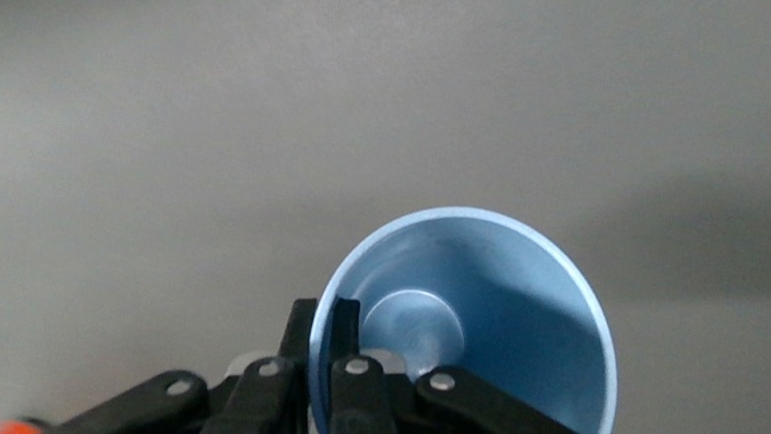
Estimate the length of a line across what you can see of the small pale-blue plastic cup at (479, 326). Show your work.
Real span ≈ 8.4 cm
Edges: (314, 325), (609, 327)
Apparent span = √((609 - 314)² + (327 - 325)²) = 295 px
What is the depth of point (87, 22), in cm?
56.5
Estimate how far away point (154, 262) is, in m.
0.602
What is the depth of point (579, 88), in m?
0.370
